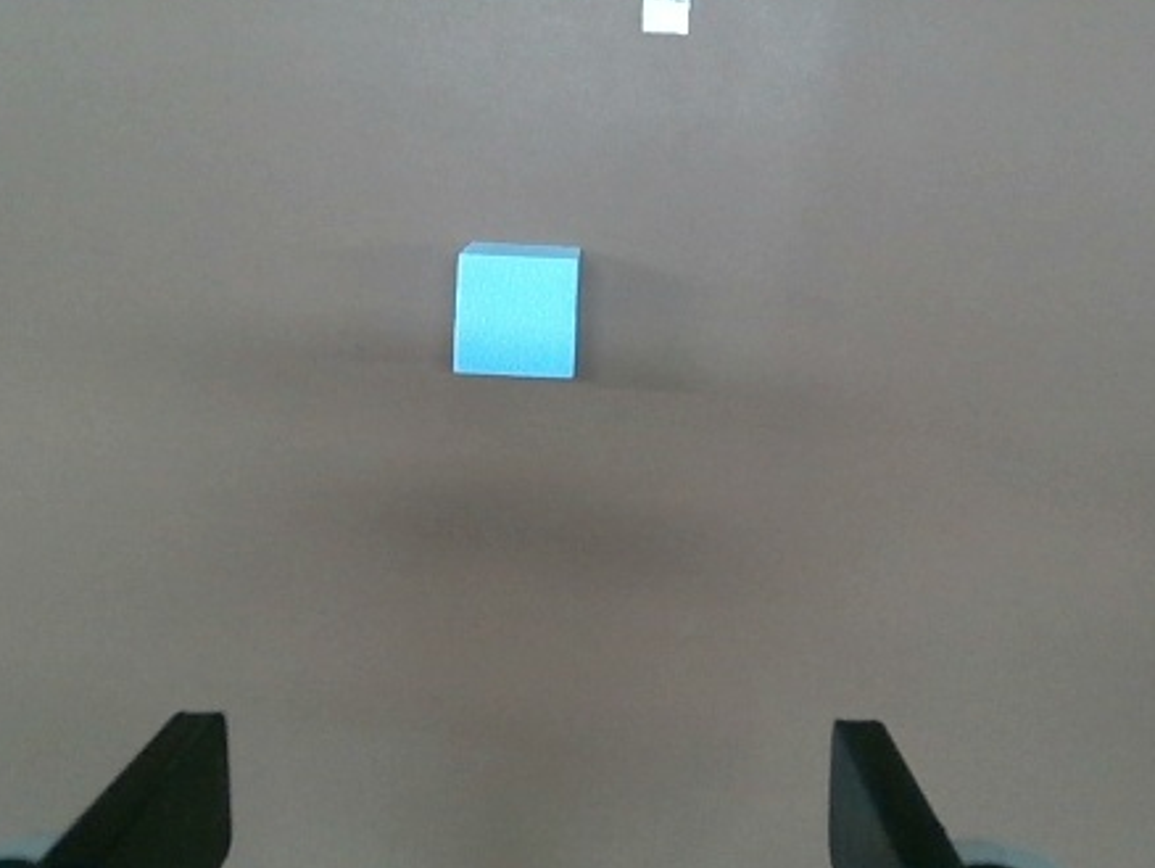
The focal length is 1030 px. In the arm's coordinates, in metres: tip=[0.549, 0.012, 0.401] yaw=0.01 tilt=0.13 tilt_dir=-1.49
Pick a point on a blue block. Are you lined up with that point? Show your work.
Blue block: at (518, 312)
Where the gripper would land: (571, 319)
Gap right in the picture ≈ -0.027 m
Gap up in the picture ≈ 0.004 m
Picture right, in the arm's axes = (cos(yaw), sin(yaw)) = (cos(0.01), sin(0.01)) = (1.000, 0.010)
Picture up, in the arm's axes = (-sin(yaw), cos(yaw)) = (-0.010, 1.000)
Move = gap right × picture right + gap up × picture up = -0.027 × (1.000, 0.010) + 0.004 × (-0.010, 1.000) = (-0.027, 0.004) m
Target = tip + move = (0.549, 0.012) + (-0.027, 0.004) = (0.522, 0.016) m
Distance to move = √((-0.027)² + 0.004²) = 0.027 m
Lined up (within 0.02 m)? 0.027 ≥ 0.02, so no
